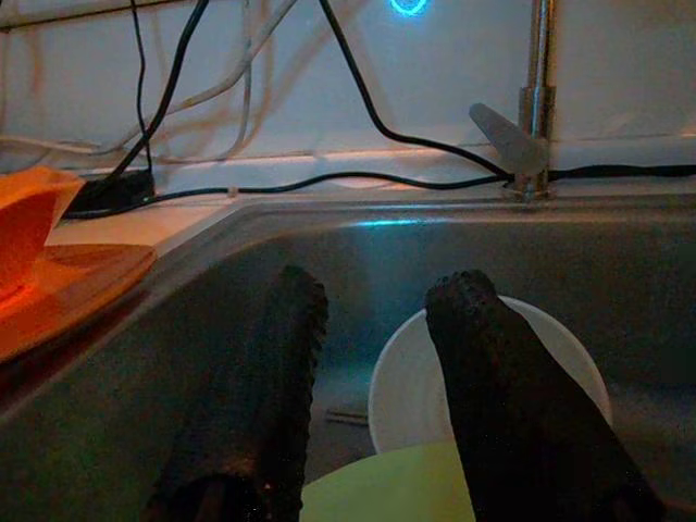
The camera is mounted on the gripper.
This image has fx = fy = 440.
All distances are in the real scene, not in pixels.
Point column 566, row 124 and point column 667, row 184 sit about 97mm from each other.
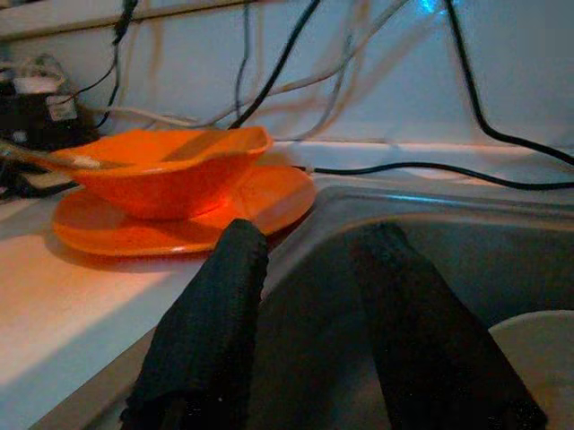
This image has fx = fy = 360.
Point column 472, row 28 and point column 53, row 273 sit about 400mm from each other.
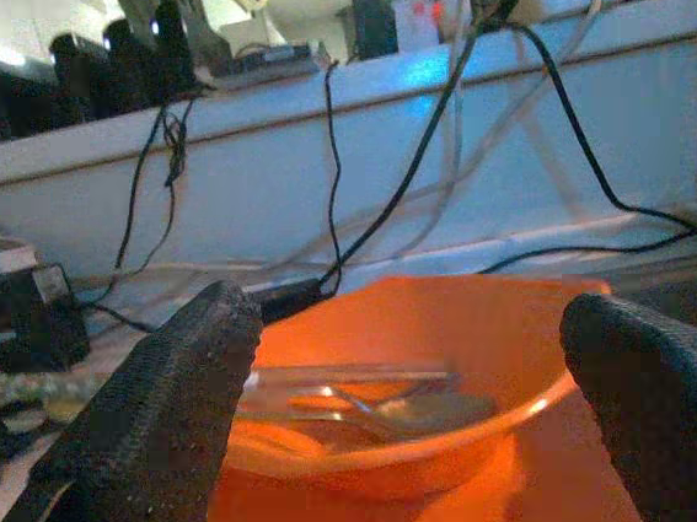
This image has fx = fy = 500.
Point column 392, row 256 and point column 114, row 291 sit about 312mm from each other.
